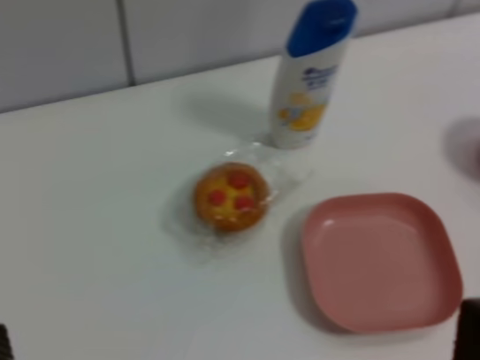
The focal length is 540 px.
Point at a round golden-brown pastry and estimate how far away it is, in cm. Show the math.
Position in the image: (231, 194)
Opposite edges: (194, 197), (267, 197)
Size in pixels = 267 - 194 = 73 px
Actual size ≈ 7.0 cm
Depth = focal length · actual size / size in pixels = 540 · 7.0 / 73 = 51.8 cm
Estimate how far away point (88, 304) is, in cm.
47.7
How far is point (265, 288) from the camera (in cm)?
48.4
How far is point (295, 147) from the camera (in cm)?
55.4
